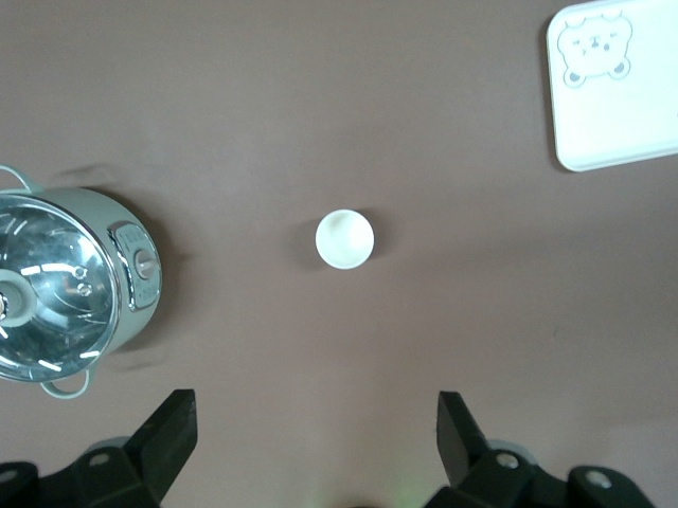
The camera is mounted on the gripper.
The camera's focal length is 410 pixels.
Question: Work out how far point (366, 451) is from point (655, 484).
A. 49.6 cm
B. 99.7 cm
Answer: A

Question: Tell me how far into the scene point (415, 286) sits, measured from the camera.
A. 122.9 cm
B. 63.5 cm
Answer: B

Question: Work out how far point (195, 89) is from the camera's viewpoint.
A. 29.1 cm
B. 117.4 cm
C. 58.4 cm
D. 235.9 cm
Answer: C

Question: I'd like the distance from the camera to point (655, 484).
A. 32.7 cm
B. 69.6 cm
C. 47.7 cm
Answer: B

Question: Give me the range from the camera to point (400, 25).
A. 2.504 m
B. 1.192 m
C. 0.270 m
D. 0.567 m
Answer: D

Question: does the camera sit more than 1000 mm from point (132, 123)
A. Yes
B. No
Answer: B

